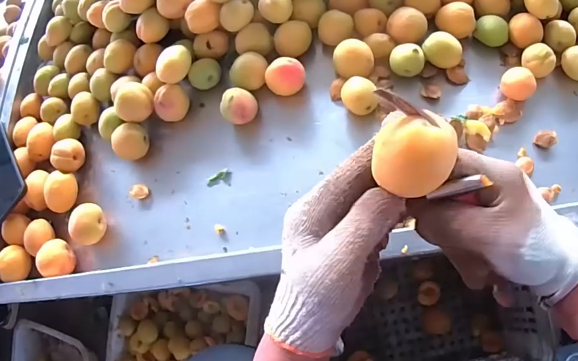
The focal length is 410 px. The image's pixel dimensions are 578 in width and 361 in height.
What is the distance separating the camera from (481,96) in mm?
461

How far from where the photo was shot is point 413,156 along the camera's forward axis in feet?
0.688

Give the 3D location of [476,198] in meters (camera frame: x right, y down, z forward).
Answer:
(0.114, 0.009, 0.232)

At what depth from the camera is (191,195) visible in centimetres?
47.6

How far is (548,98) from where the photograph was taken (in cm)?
42.8

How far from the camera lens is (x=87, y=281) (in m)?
0.418

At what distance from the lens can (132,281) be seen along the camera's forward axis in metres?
0.405

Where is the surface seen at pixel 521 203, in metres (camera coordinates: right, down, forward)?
(0.137, 0.011, 0.215)

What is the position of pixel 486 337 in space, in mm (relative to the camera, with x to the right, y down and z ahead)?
(372, 298, 674)

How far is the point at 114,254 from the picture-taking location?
0.481 meters

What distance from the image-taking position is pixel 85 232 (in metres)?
0.461

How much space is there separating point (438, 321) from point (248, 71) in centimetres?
57.7

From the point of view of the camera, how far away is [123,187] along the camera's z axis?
51.0 centimetres

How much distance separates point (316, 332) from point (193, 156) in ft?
1.024

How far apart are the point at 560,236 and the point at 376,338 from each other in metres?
0.591
